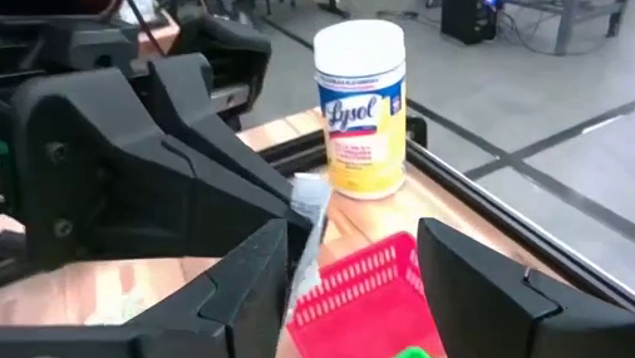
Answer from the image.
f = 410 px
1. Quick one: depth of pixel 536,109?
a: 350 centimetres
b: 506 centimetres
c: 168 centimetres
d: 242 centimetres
d
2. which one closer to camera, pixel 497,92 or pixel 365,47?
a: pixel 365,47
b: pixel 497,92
a
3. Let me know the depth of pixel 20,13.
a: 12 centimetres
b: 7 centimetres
a
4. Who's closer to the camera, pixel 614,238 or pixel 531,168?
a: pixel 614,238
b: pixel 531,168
a
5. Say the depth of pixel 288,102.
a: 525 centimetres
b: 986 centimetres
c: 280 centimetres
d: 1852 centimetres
c
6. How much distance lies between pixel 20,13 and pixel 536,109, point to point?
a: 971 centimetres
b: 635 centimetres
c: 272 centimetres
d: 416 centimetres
c
